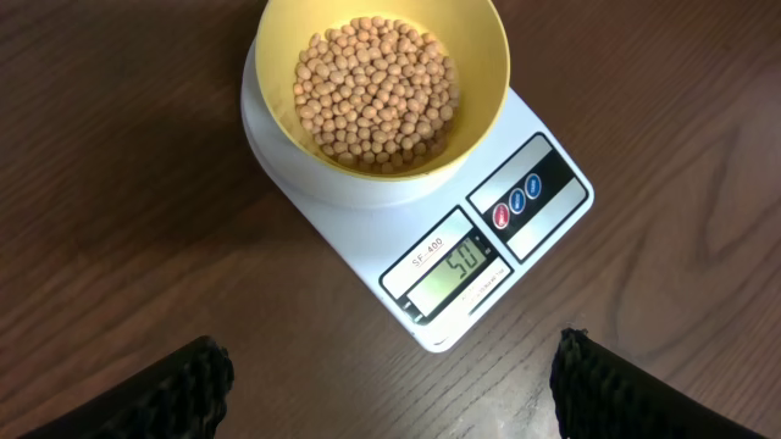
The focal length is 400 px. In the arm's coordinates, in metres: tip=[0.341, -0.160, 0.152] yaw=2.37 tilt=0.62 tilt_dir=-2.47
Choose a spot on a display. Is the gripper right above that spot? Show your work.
Display: at (454, 265)
Spot straight below the gripper: (368, 313)
Offset right in the picture ≈ 0.051 m
Offset up in the picture ≈ 0.030 m
Picture right, in the arm's axes = (cos(yaw), sin(yaw)) = (cos(2.37), sin(2.37)) = (-0.717, 0.697)
Picture up, in the arm's axes = (-sin(yaw), cos(yaw)) = (-0.697, -0.717)
Move = offset right × picture right + offset up × picture up = 0.051 × (-0.717, 0.697) + 0.030 × (-0.697, -0.717) = (-0.057, 0.014) m
Target = tip + move = (0.341, -0.160) + (-0.057, 0.014) = (0.284, -0.146) m
Distance to move = √((-0.057)² + 0.014²) = 0.059 m
Lined up (within 0.02 m)? 0.059 ≥ 0.02, so no
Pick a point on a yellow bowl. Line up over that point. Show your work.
Yellow bowl: at (483, 49)
Spot straight below the gripper: (368, 313)
Offset right in the picture ≈ 0.054 m
Offset up in the picture ≈ 0.139 m
Picture right, in the arm's axes = (cos(yaw), sin(yaw)) = (cos(2.37), sin(2.37)) = (-0.717, 0.697)
Picture up, in the arm's axes = (-sin(yaw), cos(yaw)) = (-0.697, -0.717)
Move = offset right × picture right + offset up × picture up = 0.054 × (-0.717, 0.697) + 0.139 × (-0.697, -0.717) = (-0.136, -0.062) m
Target = tip + move = (0.341, -0.160) + (-0.136, -0.062) = (0.205, -0.222) m
Distance to move = √((-0.136)² + (-0.062)²) = 0.149 m
Lined up already (within 0.02 m)? 0.149 ≥ 0.02, so no
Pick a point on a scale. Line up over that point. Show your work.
Scale: at (352, 232)
Spot straight below the gripper: (368, 313)
Offset right in the picture ≈ -0.011 m
Offset up in the picture ≈ 0.049 m
Picture right, in the arm's axes = (cos(yaw), sin(yaw)) = (cos(2.37), sin(2.37)) = (-0.717, 0.697)
Picture up, in the arm's axes = (-sin(yaw), cos(yaw)) = (-0.697, -0.717)
Move = offset right × picture right + offset up × picture up = -0.011 × (-0.717, 0.697) + 0.049 × (-0.697, -0.717) = (-0.026, -0.043) m
Target = tip + move = (0.341, -0.160) + (-0.026, -0.043) = (0.315, -0.203) m
Distance to move = √((-0.026)² + (-0.043)²) = 0.050 m
Lined up already (within 0.02 m)? 0.050 ≥ 0.02, so no
